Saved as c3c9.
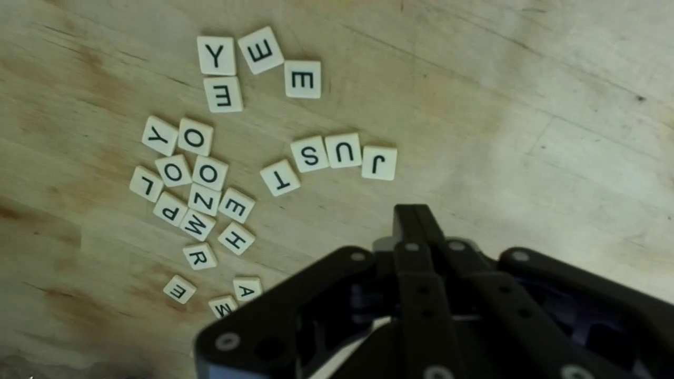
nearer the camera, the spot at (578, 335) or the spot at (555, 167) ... the spot at (578, 335)
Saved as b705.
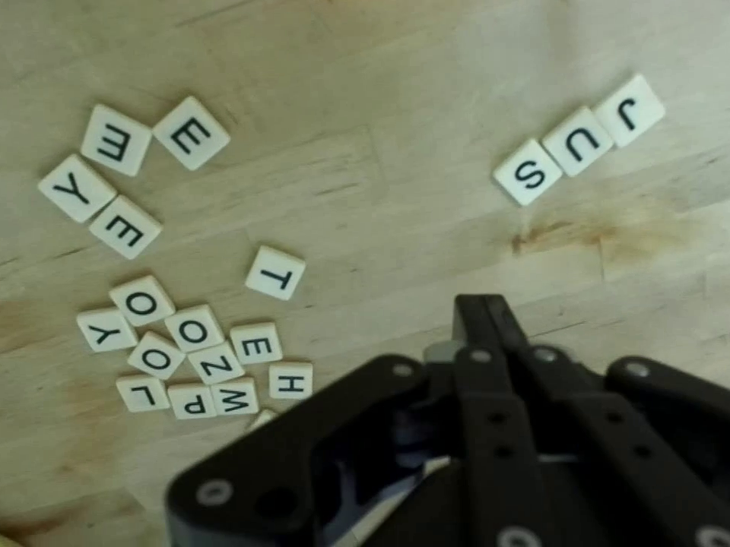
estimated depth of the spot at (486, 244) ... 8.6 inches
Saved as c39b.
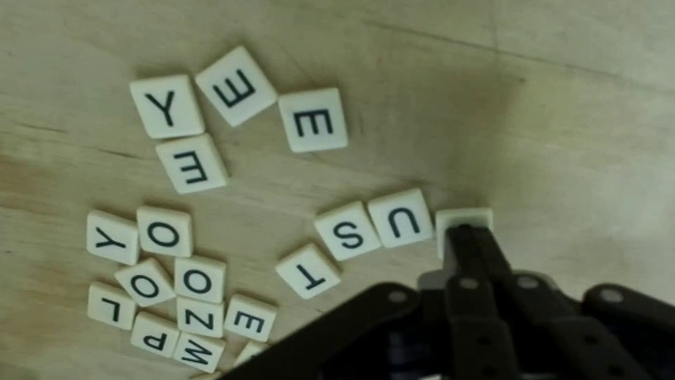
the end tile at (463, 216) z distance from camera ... 6.6 inches
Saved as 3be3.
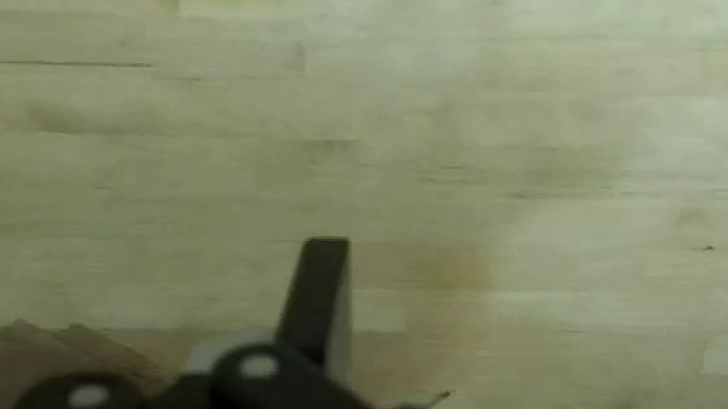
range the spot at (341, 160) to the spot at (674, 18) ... 5.1 inches
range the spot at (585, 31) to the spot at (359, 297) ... 5.6 inches
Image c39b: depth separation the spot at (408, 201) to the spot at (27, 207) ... 1.2 inches
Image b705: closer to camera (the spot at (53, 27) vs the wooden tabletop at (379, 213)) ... the spot at (53, 27)
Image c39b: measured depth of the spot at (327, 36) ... 5.8 inches
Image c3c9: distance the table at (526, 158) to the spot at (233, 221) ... 7.1 inches
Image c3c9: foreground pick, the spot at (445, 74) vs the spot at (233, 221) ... the spot at (445, 74)
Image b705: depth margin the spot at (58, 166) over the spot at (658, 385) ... 3.1 inches
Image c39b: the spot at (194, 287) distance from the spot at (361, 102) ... 3.9 inches
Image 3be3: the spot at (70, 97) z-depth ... 13.3 inches
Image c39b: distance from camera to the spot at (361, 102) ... 6.1 inches
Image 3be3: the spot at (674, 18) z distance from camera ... 12.6 inches
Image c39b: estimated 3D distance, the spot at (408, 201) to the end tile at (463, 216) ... 0.8 inches
